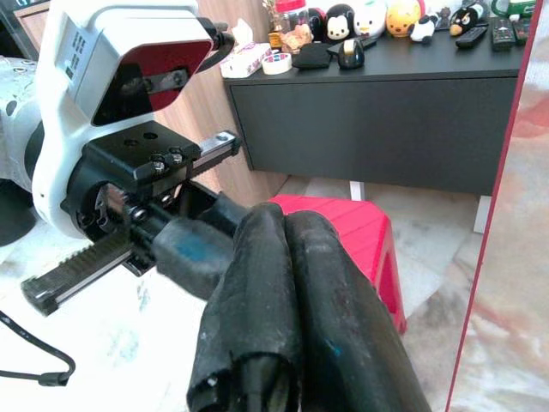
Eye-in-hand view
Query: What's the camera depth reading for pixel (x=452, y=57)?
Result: About 84.4 centimeters
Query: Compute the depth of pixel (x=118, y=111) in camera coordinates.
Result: About 14.4 centimeters
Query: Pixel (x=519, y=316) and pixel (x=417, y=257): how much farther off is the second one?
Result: About 78.2 centimeters
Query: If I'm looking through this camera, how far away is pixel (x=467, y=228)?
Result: About 111.4 centimeters
